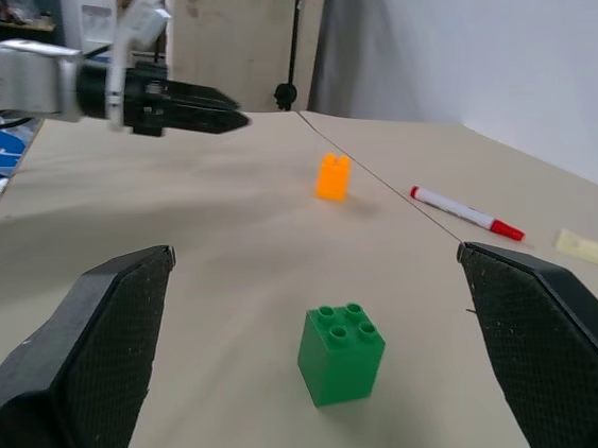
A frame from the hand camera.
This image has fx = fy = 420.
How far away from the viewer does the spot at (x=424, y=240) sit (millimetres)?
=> Somewhere near 395 millimetres.
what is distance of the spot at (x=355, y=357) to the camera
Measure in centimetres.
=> Somewhere near 20.5 centimetres.
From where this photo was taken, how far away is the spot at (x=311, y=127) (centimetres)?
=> 71.9 centimetres.
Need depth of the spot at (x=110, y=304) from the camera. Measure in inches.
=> 2.7 inches.
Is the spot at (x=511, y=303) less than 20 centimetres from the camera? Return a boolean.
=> true
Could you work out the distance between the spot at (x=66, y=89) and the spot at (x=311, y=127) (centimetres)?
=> About 44.7 centimetres, straight-line.
